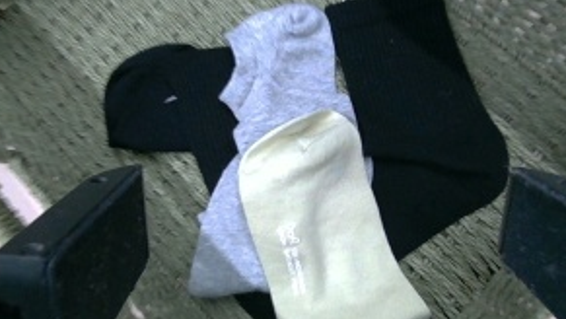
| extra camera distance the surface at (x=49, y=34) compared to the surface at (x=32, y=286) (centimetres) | 24.9 |
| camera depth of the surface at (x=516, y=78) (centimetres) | 25.5 |
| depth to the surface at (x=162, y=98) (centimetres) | 27.6 |
